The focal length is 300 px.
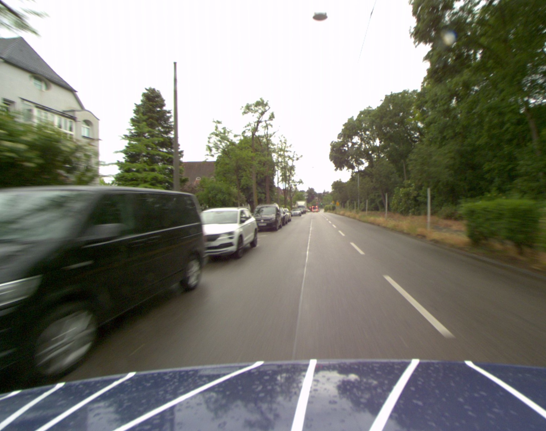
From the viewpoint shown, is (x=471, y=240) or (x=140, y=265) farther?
(x=471, y=240)

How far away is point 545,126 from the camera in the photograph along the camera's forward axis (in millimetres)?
15685

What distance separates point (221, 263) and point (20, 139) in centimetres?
698

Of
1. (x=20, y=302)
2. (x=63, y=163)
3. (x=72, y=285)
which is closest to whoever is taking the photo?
(x=20, y=302)

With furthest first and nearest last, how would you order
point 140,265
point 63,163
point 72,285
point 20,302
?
point 63,163, point 140,265, point 72,285, point 20,302

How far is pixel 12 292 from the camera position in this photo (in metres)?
2.82

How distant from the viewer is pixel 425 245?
459 inches

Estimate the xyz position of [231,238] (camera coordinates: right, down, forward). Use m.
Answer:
(-1.12, 0.69, 9.23)

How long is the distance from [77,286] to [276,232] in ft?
53.1

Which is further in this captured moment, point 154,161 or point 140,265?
point 154,161

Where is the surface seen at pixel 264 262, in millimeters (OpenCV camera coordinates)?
(-170, 1436, 9426)

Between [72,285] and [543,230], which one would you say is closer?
[72,285]

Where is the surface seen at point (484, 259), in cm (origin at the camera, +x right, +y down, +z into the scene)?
(626, 129, 813)

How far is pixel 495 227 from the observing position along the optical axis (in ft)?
24.3

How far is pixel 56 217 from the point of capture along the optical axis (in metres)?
4.82

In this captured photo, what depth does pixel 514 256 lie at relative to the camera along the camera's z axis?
751 cm

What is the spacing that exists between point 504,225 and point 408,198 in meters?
27.8

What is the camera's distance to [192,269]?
622 cm

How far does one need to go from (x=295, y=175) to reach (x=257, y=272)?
56148 mm

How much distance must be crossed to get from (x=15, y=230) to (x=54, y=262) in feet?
6.48

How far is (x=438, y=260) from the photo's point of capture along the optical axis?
8.53 m

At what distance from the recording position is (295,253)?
10.8 metres

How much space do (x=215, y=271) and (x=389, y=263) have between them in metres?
4.80
